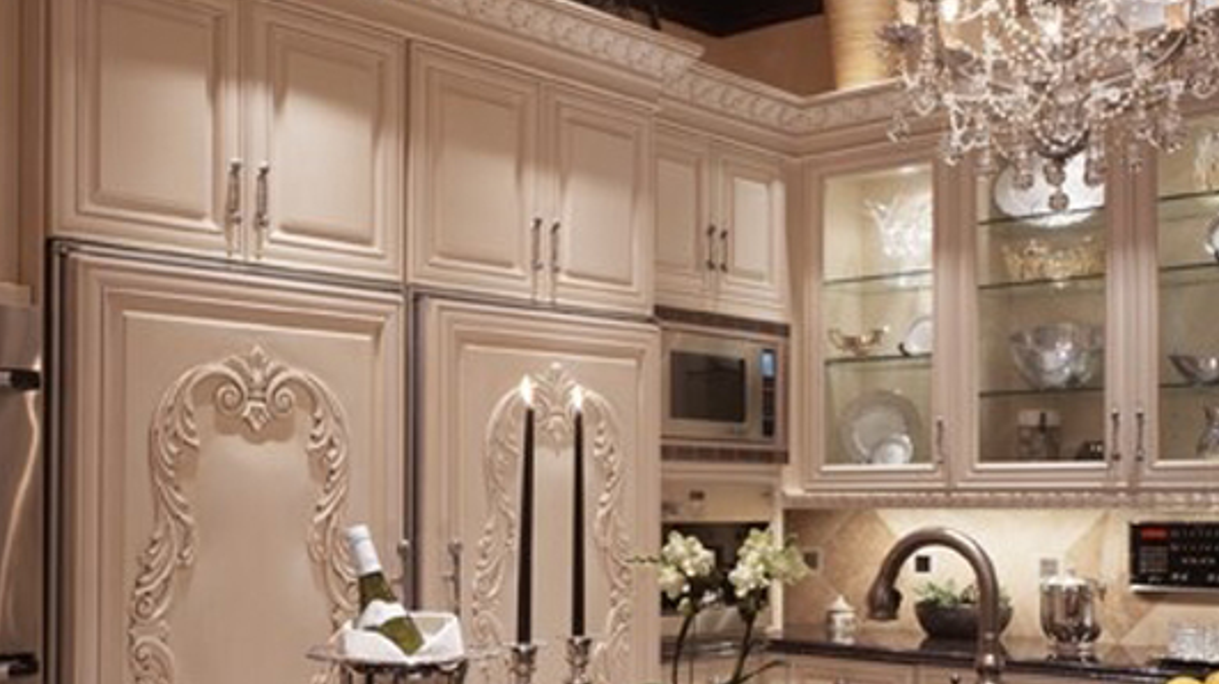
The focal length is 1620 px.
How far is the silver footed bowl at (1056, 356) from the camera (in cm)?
469.9
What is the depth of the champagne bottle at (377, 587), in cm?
183.3
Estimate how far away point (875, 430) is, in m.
5.082
